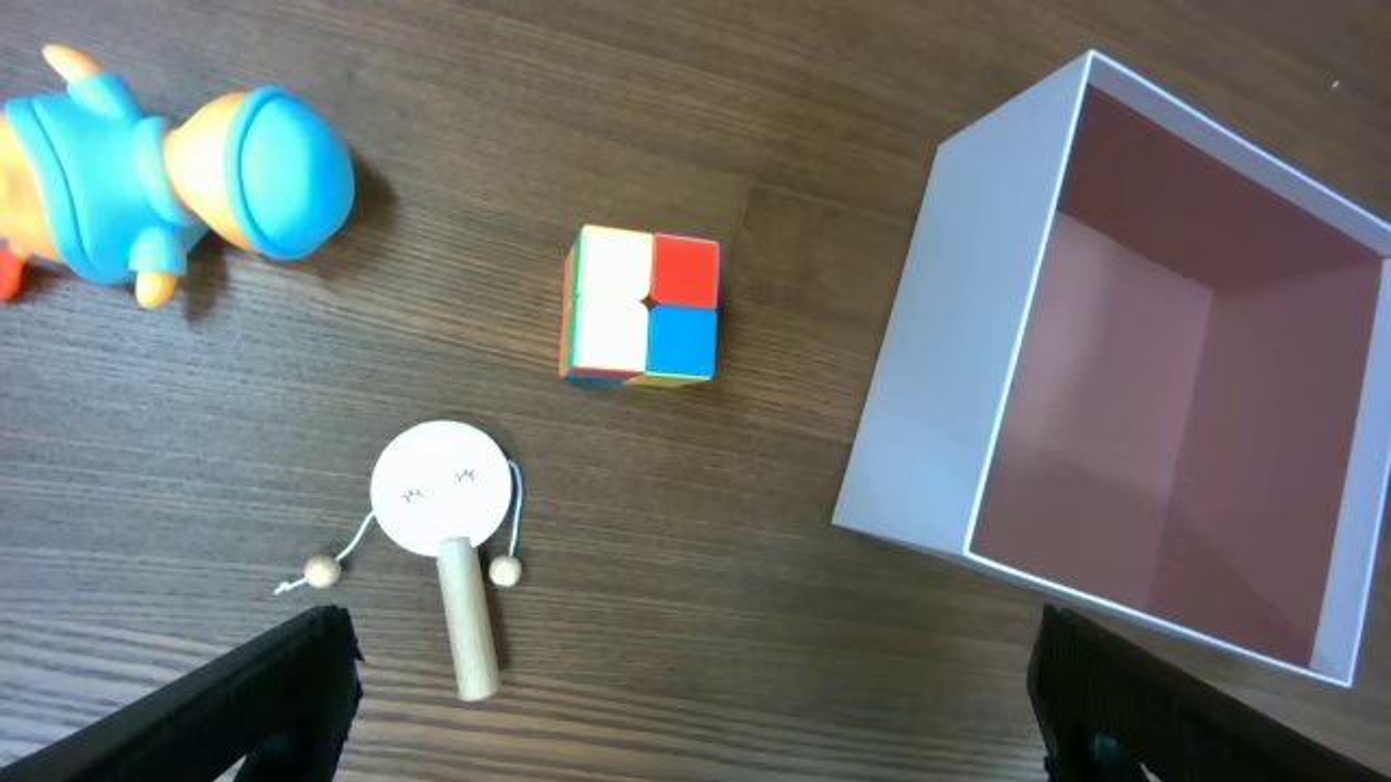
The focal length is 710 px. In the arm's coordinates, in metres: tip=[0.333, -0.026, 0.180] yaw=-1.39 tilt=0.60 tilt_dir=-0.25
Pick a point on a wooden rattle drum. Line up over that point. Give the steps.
Wooden rattle drum: at (442, 474)
Where the gripper would land: (559, 512)
Gap right in the picture ~ -0.044 m
Gap up in the picture ~ 0.015 m
Picture right, in the arm's axes = (cos(yaw), sin(yaw)) = (cos(-1.39), sin(-1.39)) = (0.180, -0.984)
Picture up, in the arm's axes = (-sin(yaw), cos(yaw)) = (0.984, 0.180)
Move = gap right * picture right + gap up * picture up = -0.044 * (0.180, -0.984) + 0.015 * (0.984, 0.180) = (0.007, 0.046) m
New position = tip + move = (0.333, -0.026) + (0.007, 0.046) = (0.340, 0.020) m
Distance to move = sqrt(0.007**2 + 0.046**2) = 0.047 m
Lined up before moving (within 0.02 m)? 0.047 >= 0.02, so no
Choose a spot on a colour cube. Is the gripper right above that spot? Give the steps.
Colour cube: at (640, 274)
Where the gripper would land: (559, 512)
Gap right in the picture ~ 0.021 m
Gap up in the picture ~ 0.087 m
Picture right, in the arm's axes = (cos(yaw), sin(yaw)) = (cos(-1.39), sin(-1.39)) = (0.180, -0.984)
Picture up, in the arm's axes = (-sin(yaw), cos(yaw)) = (0.984, 0.180)
Move = gap right * picture right + gap up * picture up = 0.021 * (0.180, -0.984) + 0.087 * (0.984, 0.180) = (0.089, -0.005) m
New position = tip + move = (0.333, -0.026) + (0.089, -0.005) = (0.422, -0.031) m
Distance to move = sqrt(0.089**2 + (-0.005)**2) = 0.089 m
Lined up (within 0.02 m)? 0.089 >= 0.02, so no
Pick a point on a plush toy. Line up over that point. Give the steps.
Plush toy: at (122, 183)
Where the gripper would land: (559, 512)
Gap right in the picture ~ -0.139 m
Gap up in the picture ~ 0.106 m
Picture right, in the arm's axes = (cos(yaw), sin(yaw)) = (cos(-1.39), sin(-1.39)) = (0.180, -0.984)
Picture up, in the arm's axes = (-sin(yaw), cos(yaw)) = (0.984, 0.180)
Move = gap right * picture right + gap up * picture up = -0.139 * (0.180, -0.984) + 0.106 * (0.984, 0.180) = (0.079, 0.156) m
New position = tip + move = (0.333, -0.026) + (0.079, 0.156) = (0.412, 0.130) m
Distance to move = sqrt(0.079**2 + 0.156**2) = 0.175 m
Lined up before moving (within 0.02 m)? 0.175 >= 0.02, so no
